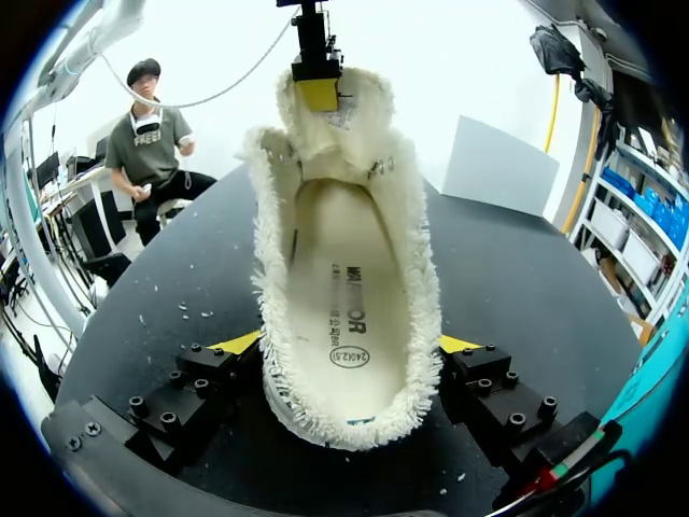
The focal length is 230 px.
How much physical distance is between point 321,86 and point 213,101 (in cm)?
161.6

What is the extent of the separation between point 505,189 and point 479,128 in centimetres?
13.2

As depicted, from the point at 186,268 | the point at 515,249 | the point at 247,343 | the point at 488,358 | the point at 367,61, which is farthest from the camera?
the point at 367,61

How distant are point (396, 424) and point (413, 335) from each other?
36 mm

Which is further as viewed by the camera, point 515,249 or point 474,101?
point 474,101

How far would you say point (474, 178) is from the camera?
332 millimetres

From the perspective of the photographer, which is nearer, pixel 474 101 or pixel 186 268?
pixel 186 268

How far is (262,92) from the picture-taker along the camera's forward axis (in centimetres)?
109.0

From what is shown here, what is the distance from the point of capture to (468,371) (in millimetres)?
64

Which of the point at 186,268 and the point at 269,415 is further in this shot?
the point at 186,268

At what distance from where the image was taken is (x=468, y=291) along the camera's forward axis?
0.547 ft

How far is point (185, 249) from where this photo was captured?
174 mm

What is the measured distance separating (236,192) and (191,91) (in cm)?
161.9

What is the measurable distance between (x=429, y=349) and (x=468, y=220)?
26.0cm

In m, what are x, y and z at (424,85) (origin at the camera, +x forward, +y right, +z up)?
(1.056, 0.483, 1.051)

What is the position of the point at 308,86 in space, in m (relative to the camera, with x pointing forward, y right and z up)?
(0.134, -0.028, 0.126)

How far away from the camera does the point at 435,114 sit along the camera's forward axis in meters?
0.348

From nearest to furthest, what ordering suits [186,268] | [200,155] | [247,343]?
[247,343]
[186,268]
[200,155]

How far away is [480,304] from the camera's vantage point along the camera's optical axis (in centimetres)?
15.6

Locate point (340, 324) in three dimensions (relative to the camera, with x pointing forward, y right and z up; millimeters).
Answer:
(111, -3, -35)

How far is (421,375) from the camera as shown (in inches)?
2.93

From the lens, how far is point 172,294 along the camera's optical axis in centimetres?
13.0

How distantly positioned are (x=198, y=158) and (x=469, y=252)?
1.798 metres
